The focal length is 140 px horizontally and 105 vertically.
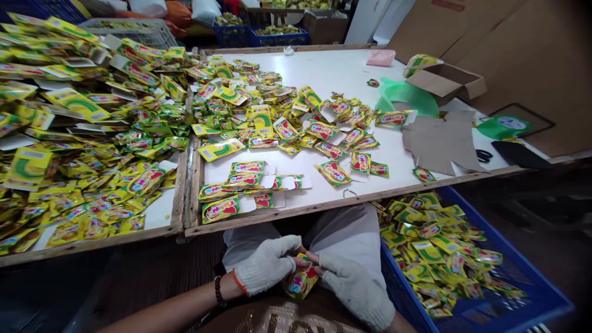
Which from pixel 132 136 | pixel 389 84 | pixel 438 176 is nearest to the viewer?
pixel 132 136

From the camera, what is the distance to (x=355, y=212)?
0.484 m

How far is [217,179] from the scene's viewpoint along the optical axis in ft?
1.326

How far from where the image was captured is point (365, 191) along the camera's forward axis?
405mm

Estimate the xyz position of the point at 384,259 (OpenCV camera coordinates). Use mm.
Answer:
(359, 465, 544)

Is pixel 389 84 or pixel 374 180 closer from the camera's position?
pixel 374 180

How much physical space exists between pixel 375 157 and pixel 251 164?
15.65 inches

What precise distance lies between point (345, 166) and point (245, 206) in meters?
0.319

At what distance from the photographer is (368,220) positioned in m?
0.456

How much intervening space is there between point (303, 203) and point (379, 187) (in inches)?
9.05

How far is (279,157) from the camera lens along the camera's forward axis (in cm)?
45.6

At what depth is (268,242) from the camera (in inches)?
10.77

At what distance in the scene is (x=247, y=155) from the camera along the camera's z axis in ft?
1.493

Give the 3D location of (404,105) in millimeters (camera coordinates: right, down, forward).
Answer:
(498, -349, 625)

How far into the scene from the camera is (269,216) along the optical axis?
1.073 ft

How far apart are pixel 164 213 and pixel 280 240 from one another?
0.963ft

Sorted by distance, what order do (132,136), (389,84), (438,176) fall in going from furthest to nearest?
(389,84) > (438,176) > (132,136)

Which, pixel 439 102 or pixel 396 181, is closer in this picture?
pixel 396 181

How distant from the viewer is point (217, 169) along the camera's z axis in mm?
427

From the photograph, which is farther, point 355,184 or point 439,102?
point 439,102

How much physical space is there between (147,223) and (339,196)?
469 mm

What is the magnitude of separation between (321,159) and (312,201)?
17.2 centimetres

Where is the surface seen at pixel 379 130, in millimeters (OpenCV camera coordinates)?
(336, -174, 537)
